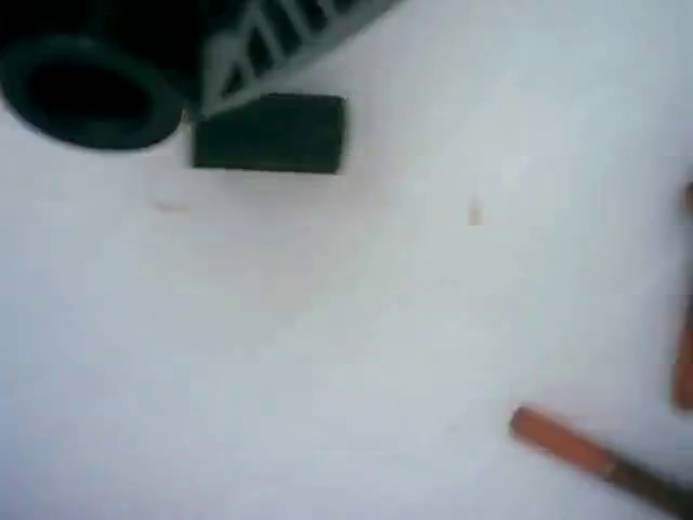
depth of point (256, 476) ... 0.206 m
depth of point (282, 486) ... 0.205 m
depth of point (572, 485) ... 0.204 m
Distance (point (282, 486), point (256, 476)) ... 0.012 m
